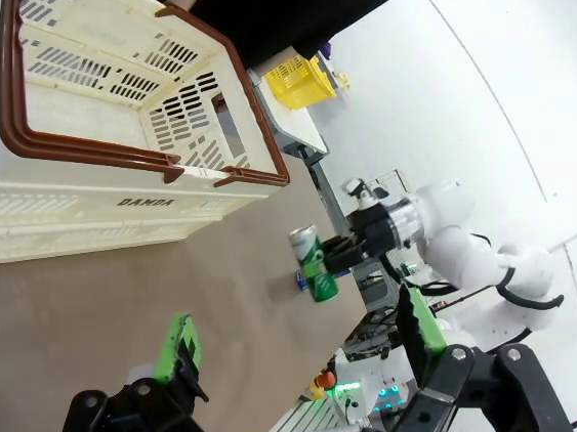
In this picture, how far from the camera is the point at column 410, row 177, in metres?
It's 4.480 m away.
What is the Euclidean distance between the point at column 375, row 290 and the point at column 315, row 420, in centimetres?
~217.5 cm
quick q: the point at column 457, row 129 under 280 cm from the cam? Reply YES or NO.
NO
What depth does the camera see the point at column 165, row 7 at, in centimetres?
It's 39.0 cm away.
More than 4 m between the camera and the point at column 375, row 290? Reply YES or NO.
NO
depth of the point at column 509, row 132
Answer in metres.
It's 3.900 m away.
